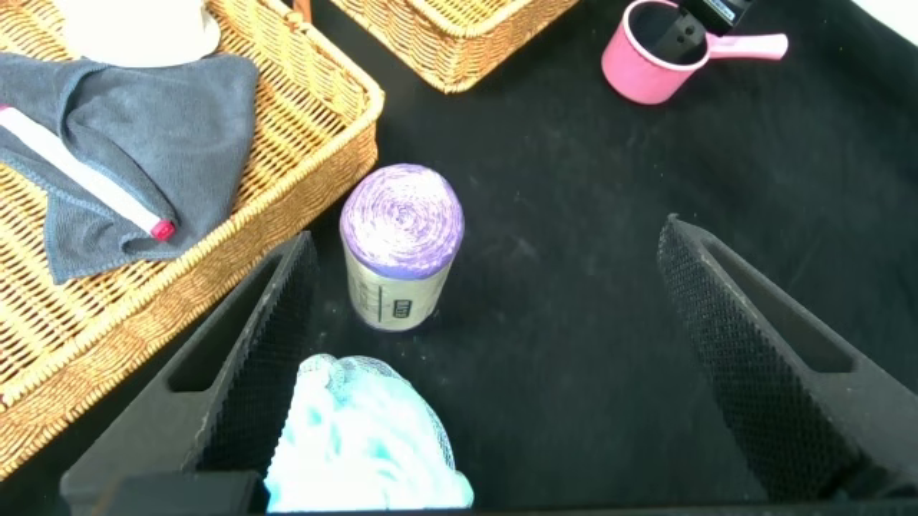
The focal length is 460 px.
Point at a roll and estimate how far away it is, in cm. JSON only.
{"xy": [403, 221], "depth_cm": 23.3}
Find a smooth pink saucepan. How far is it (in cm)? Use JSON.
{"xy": [646, 78], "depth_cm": 42.4}
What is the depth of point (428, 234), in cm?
23.3
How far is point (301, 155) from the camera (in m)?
0.355
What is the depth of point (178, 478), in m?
0.060
